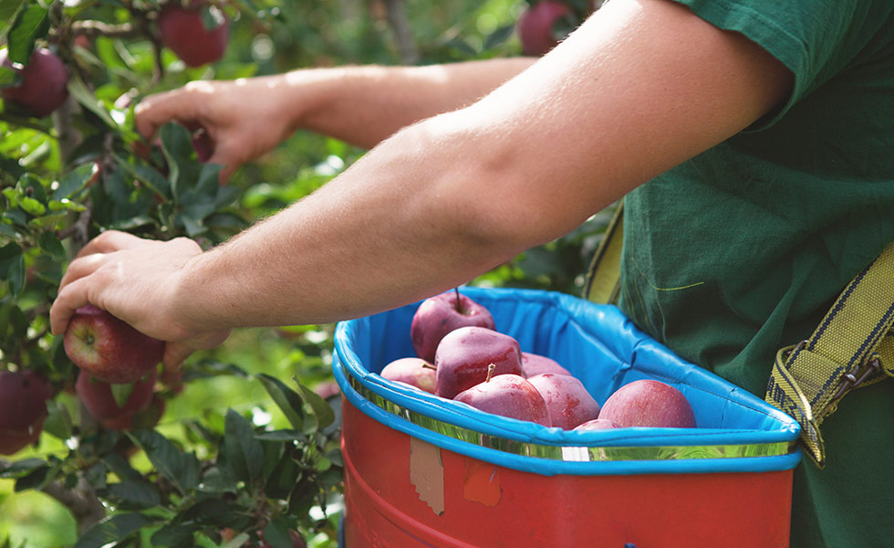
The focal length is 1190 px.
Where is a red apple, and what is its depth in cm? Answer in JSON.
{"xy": [109, 346], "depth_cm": 101.0}
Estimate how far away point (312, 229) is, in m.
0.822
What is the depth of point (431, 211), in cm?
77.8
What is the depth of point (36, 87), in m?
1.122
